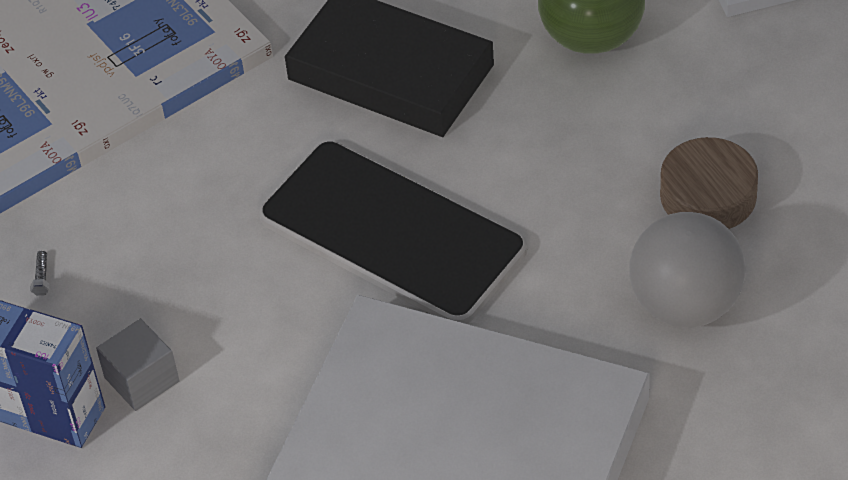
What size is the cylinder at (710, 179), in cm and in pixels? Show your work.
Actual size ≈ 5.4 cm
Edges: (661, 168), (756, 191)
Size in the image = √((756 - 661)² + (191 - 168)²) = 98 px
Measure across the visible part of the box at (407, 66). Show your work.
Actual size ≈ 10.7 cm
Edges: (306, 29), (474, 92)
Size in the image = √((474 - 306)² + (92 - 29)²) = 179 px
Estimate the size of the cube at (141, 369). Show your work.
Actual size ≈ 4.0 cm
Edges: (117, 333), (158, 394)
Size in the image = √((158 - 117)² + (394 - 333)²) = 73 px
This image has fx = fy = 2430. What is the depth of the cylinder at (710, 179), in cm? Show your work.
Distance from the camera = focal length × actual size / size in the image = 2430 × 5.4 / 98 = 133.9 cm
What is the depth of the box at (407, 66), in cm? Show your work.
Distance from the camera = focal length × actual size / size in the image = 2430 × 10.7 / 179 = 145.3 cm
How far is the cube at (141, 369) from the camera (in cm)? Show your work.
Distance from the camera = focal length × actual size / size in the image = 2430 × 4.0 / 73 = 133.2 cm
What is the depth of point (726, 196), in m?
1.335
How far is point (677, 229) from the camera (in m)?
1.272
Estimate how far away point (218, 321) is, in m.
1.329
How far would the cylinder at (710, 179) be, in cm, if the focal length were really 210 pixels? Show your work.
Distance from the camera = focal length × actual size / size in the image = 210 × 5.4 / 98 = 11.6 cm
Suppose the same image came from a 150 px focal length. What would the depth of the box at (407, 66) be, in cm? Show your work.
Distance from the camera = focal length × actual size / size in the image = 150 × 10.7 / 179 = 9.0 cm
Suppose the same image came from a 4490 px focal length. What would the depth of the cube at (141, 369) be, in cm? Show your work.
Distance from the camera = focal length × actual size / size in the image = 4490 × 4.0 / 73 = 246.0 cm
